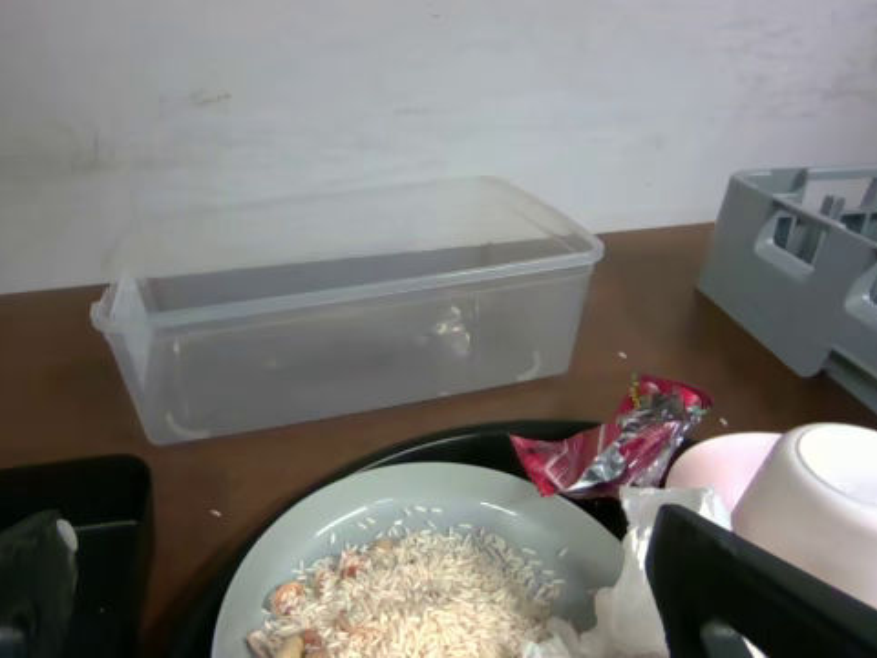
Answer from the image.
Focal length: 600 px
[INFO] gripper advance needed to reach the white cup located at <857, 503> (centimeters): 8.4
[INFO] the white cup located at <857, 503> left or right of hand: right
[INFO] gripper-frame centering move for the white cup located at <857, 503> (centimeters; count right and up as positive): (16.9, -6.9)
